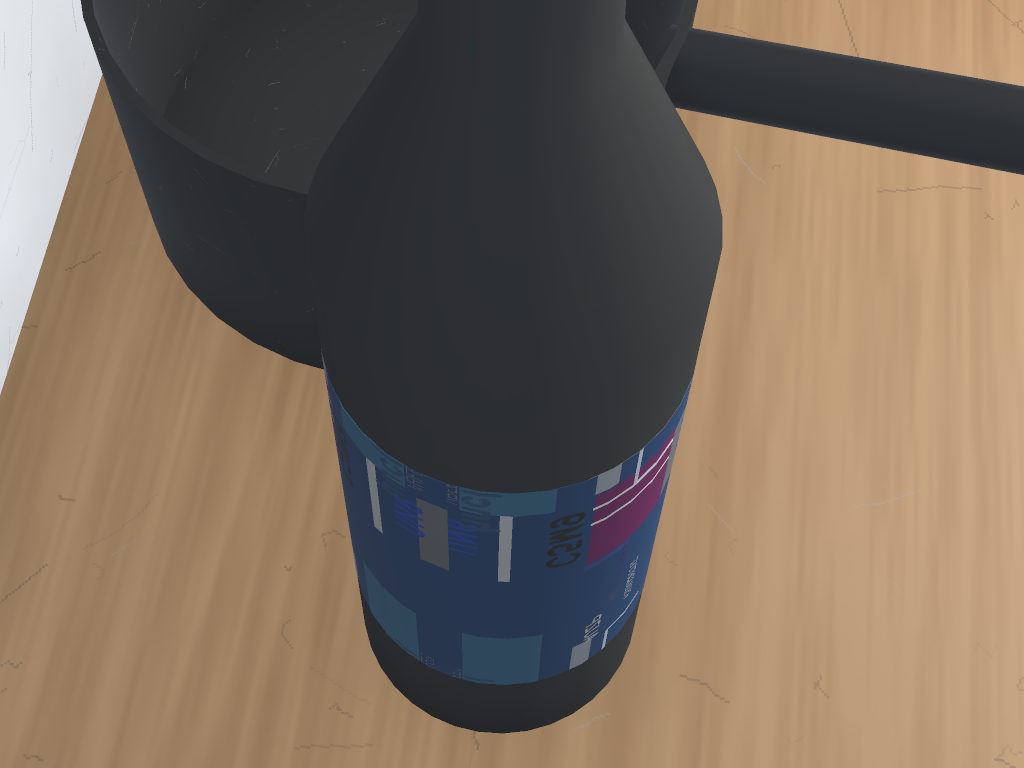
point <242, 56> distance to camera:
55 centimeters
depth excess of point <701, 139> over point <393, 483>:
22 centimeters
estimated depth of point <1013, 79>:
56 centimeters
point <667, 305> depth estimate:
28 centimeters
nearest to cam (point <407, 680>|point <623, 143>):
Point <623, 143>
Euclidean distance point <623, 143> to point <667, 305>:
4 centimeters
